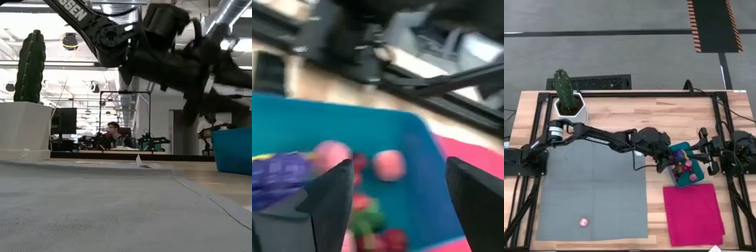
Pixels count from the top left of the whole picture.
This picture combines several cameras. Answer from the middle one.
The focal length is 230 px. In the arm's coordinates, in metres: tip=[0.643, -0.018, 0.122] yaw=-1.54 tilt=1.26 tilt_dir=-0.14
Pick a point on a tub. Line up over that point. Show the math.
Tub: pixel (327, 119)
Spot straight below the gripper: (326, 251)
Error right in the picture ~ -0.032 m
Error up in the picture ~ 0.084 m
Picture right, in the arm's axes = (cos(yaw), sin(yaw)) = (cos(-1.54), sin(-1.54)) = (0.031, -1.000)
Picture up, in the arm's axes = (-sin(yaw), cos(yaw)) = (1.000, 0.031)
Move = error right * picture right + error up * picture up = -0.032 * (0.031, -1.000) + 0.084 * (1.000, 0.031) = (0.083, 0.035) m
New position = tip + move = (0.643, -0.018) + (0.083, 0.035) = (0.726, 0.017) m
Length of the move = sqrt(0.083**2 + 0.035**2) = 0.090 m
Lined up before moving (within 0.02 m)? 0.090 >= 0.02, so no
